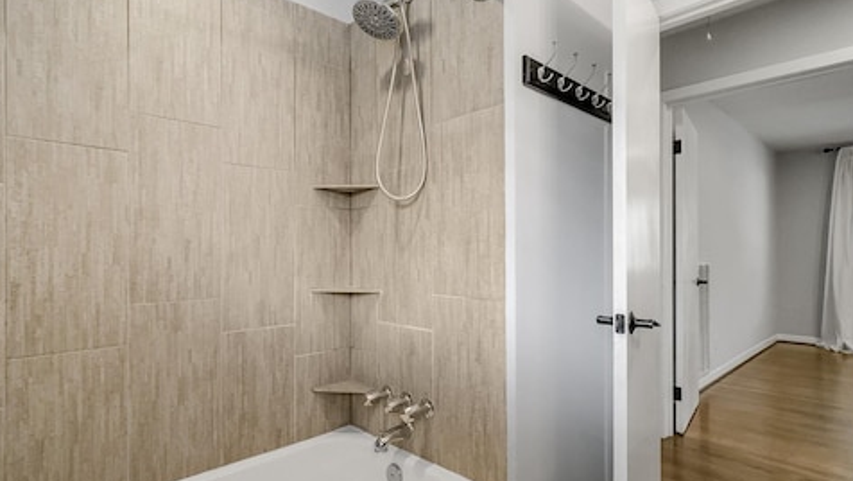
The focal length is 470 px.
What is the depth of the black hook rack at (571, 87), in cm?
162.6
